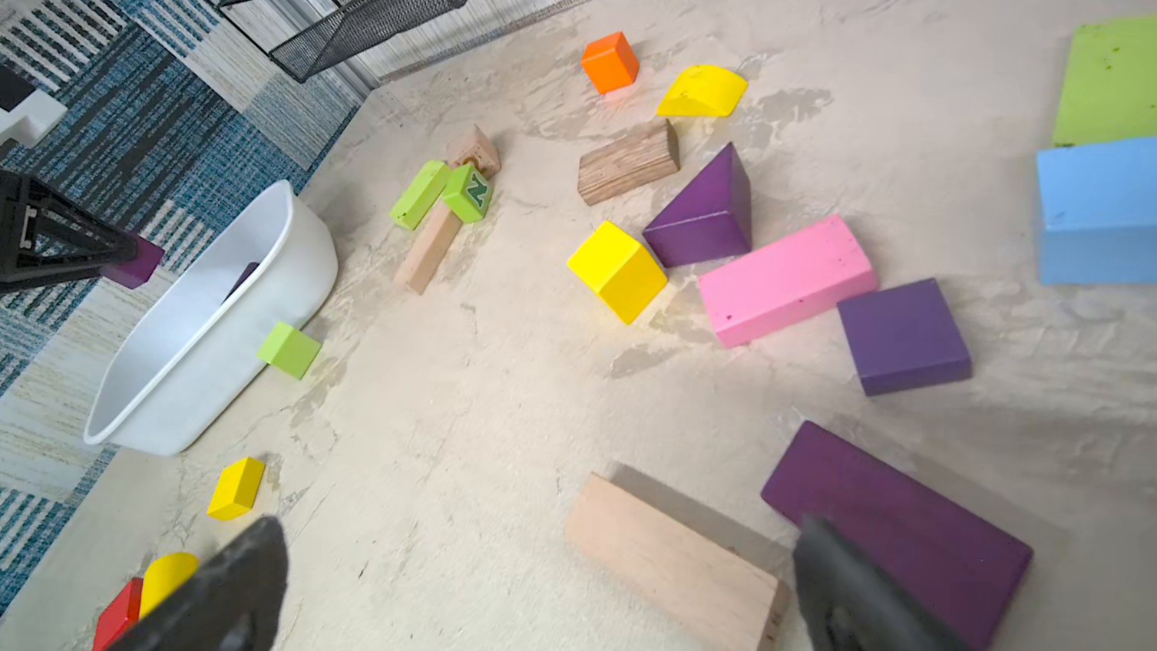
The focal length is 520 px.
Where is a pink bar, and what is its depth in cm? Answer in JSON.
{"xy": [778, 286], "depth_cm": 20.4}
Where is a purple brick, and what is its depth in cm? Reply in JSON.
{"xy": [947, 555], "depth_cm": 13.6}
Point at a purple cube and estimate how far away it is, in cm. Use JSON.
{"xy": [906, 341], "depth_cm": 16.8}
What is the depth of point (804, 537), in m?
0.090
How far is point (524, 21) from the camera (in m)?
0.591
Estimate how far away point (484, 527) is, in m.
0.239
